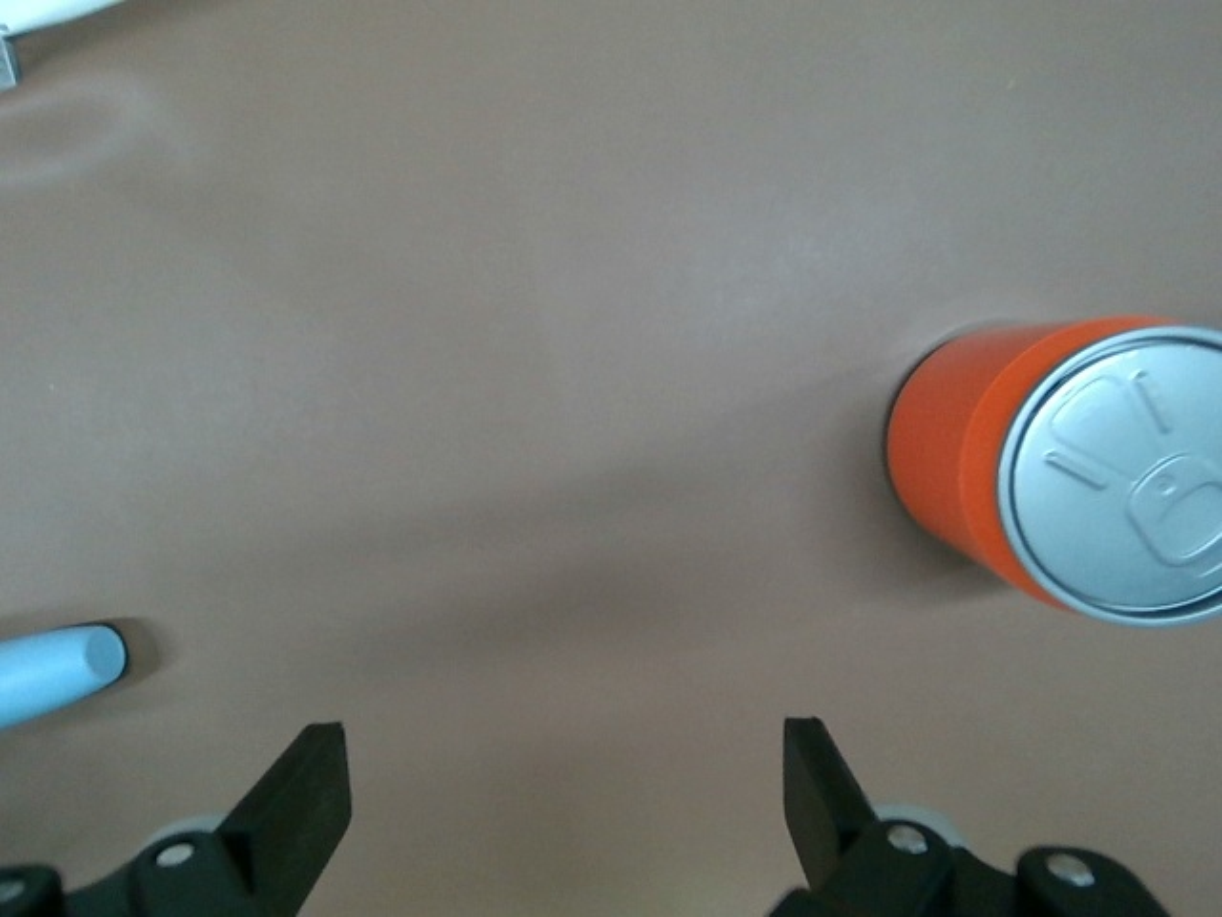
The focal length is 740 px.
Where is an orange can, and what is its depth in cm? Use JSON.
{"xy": [1054, 449], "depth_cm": 40.4}
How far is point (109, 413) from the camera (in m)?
0.670
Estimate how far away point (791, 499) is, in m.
0.617
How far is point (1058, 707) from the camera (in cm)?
62.0
